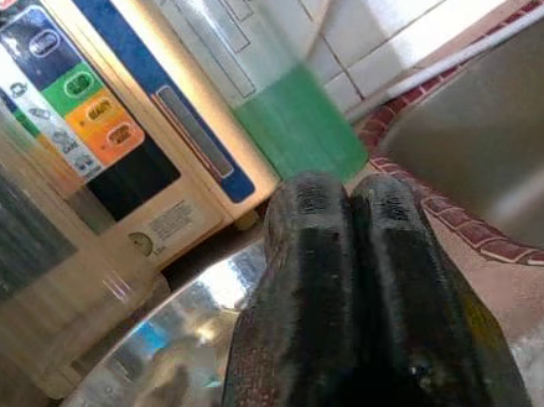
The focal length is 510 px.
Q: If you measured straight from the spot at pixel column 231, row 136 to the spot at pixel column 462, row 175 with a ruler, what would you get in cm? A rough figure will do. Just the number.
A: 22
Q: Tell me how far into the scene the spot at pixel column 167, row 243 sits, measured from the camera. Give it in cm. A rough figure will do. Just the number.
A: 35
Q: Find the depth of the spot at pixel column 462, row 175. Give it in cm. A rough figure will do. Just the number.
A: 42
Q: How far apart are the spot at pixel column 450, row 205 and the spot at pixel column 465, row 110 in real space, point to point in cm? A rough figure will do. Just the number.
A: 22
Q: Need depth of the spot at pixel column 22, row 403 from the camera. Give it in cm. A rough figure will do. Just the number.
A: 28
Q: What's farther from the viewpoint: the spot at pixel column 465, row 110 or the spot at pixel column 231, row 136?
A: spot at pixel column 465, row 110
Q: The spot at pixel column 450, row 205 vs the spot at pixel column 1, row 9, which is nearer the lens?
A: spot at pixel column 450, row 205
